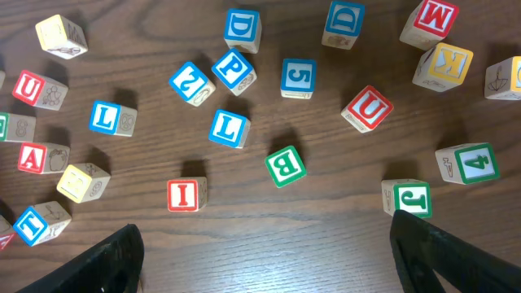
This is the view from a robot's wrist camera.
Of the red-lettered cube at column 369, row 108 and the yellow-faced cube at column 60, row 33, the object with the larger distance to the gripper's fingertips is the yellow-faced cube.
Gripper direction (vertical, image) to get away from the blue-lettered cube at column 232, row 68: down.
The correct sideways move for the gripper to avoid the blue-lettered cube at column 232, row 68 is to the right.
